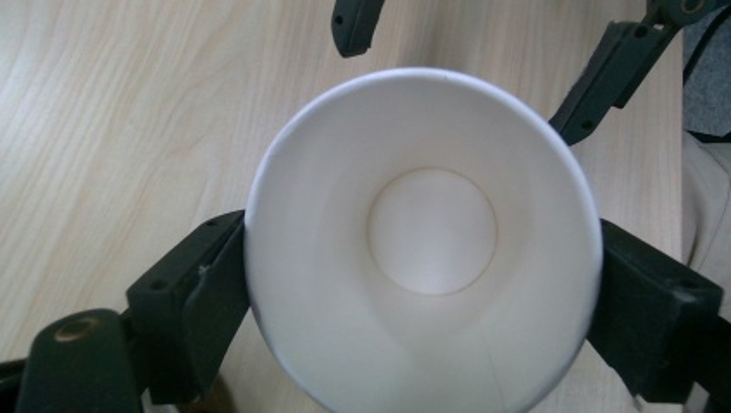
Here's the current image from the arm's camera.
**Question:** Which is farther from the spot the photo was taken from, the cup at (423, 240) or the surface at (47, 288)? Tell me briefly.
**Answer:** Farther: the surface at (47, 288)

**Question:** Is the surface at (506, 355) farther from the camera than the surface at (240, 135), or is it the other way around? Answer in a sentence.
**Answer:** The surface at (240, 135) is deeper.

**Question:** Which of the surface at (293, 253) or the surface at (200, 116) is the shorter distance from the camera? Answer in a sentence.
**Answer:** The surface at (293, 253) is nearer the lens.

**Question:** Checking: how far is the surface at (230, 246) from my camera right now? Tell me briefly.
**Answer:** Around 80 millimetres.

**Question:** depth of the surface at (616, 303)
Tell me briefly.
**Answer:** Approximately 71 millimetres.

